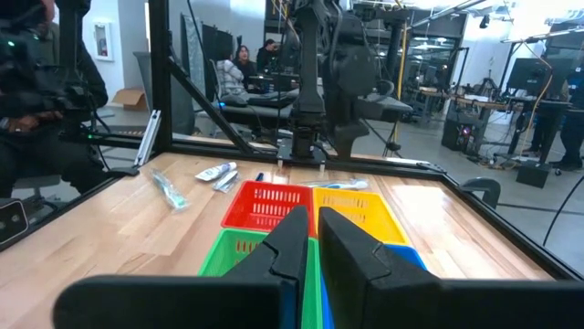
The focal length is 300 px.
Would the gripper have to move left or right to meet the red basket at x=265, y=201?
left
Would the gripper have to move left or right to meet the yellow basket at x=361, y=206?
right
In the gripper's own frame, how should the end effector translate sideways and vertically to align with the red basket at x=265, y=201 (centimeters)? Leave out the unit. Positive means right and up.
[-5.4, -17.1]
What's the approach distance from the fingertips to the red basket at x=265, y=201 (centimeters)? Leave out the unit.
34.3
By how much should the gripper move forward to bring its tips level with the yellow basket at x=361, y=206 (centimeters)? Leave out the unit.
34.1
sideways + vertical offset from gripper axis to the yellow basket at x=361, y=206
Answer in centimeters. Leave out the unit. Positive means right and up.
[10.5, -17.8]
